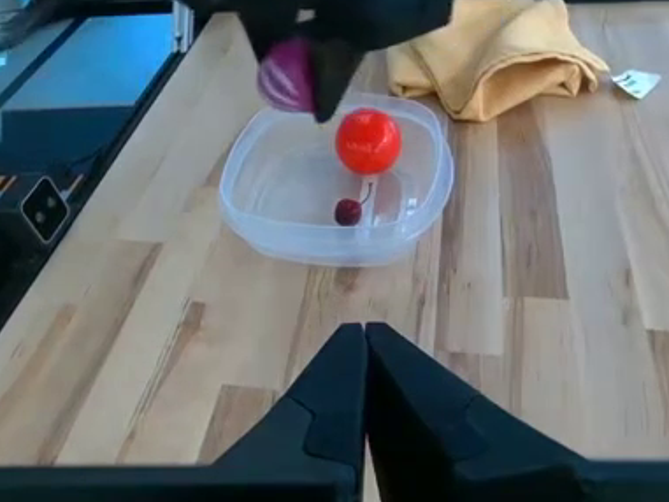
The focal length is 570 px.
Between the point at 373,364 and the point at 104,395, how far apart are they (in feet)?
1.104

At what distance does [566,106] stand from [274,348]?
375 mm

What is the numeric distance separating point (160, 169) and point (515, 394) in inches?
14.64

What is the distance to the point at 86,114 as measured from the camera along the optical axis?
2.027m

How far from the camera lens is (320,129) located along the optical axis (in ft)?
1.783

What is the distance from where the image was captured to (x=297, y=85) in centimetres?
34.3

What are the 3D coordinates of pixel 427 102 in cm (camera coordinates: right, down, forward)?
(9.4, -15.0, 58.1)

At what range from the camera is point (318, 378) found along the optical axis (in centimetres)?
8.0

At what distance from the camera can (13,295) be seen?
0.438 m

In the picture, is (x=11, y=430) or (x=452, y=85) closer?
(x=11, y=430)

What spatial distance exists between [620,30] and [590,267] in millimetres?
374

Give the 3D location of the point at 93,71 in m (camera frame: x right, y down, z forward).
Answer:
(-0.997, -0.746, 2.315)

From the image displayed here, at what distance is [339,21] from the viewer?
29.0 cm

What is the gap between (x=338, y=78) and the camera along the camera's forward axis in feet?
1.134

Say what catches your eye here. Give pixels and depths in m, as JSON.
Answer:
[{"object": "red round fruit", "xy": [369, 141], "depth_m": 0.460}]

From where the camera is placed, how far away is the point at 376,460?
3.60 inches

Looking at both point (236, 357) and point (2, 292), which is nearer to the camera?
point (236, 357)

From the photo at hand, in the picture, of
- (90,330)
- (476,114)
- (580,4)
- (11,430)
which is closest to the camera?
(11,430)
